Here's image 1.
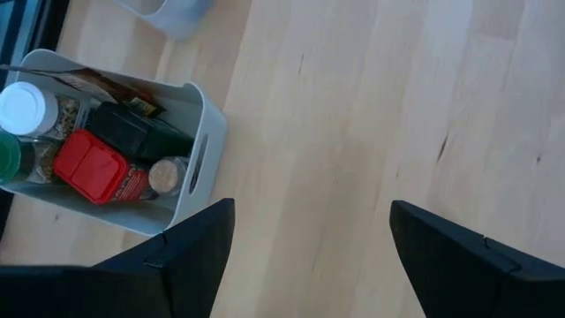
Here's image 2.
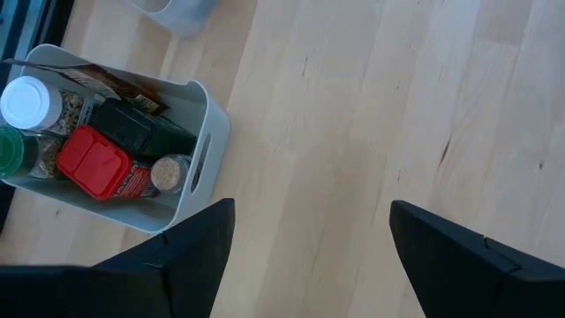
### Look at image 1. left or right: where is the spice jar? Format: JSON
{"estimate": "left"}

